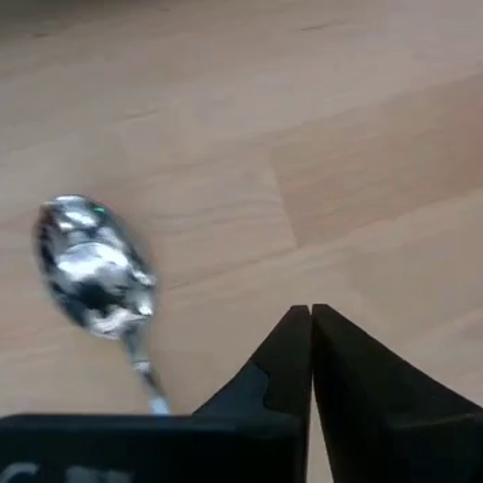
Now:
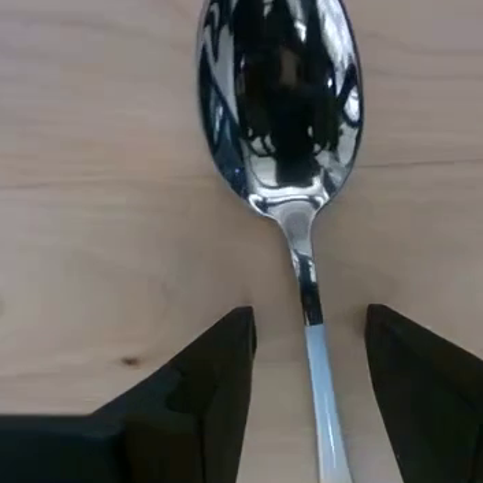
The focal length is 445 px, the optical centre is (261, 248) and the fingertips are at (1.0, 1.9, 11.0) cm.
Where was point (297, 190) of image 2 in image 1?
[123, 318]
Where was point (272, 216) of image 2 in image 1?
[113, 337]
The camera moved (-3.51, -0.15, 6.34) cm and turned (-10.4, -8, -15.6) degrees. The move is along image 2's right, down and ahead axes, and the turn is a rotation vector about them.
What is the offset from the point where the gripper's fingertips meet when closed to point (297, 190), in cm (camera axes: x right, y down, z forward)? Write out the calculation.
Match in image 1: (123, 318)
Lens distortion: small
Corrected for the turn = (123, 318) rotated by (10.4, 8, 15.6) degrees = (186, 207)
Parallax in x = 186 - 297 = -111 px
Pixels from centre = 186 - 261 = -75 px
Depth = (focal length × move right - pixels from centre × move ahead) / parallax = (445 × (-3.51) - (-75) × 6.34) / (-111) = (-1561.95 - (-475.5)) / (-111) = -1086.45 / (-111) = 9.8 cm
Right of the camera = (x - centre x) × depth / focal length = (297 - 261) × 9.8 / 445 = 0.8 cm
Down from the camera = (y - centre y) × depth / focal length = (190 - 248) × 9.8 / 445 = -1.3 cm
From the fingertips = (right, down, depth) - fingertips = (0.8, -1.3, 9.8) - (1.0, 1.9, 11.0) = (-0.2, -3.2, -1.2) cm
Is that point where the fingertips would close? no
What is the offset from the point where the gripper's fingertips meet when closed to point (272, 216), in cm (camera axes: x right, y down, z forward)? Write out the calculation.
Match in image 1: (113, 337)
Lens distortion: small
Corrected for the turn = (113, 337) rotated by (10.4, 8, 15.6) degrees = (173, 222)
Parallax in x = 173 - 272 = -99 px
Pixels from centre = 173 - 261 = -88 px
Depth = (focal length × move right - pixels from centre × move ahead) / parallax = (445 × (-3.51) - (-88) × 6.34) / (-99) = (-1561.95 - (-557.92)) / (-99) = -1004.03 / (-99) = 10.1 cm
Right of the camera = (x - centre x) × depth / focal length = (272 - 261) × 10.1 / 445 = 0.2 cm
Down from the camera = (y - centre y) × depth / focal length = (216 - 248) × 10.1 / 445 = -0.7 cm
From the fingertips = (right, down, depth) - fingertips = (0.2, -0.7, 10.1) - (1.0, 1.9, 11.0) = (-0.8, -2.6, -0.9) cm
Is that point where the fingertips would close? no
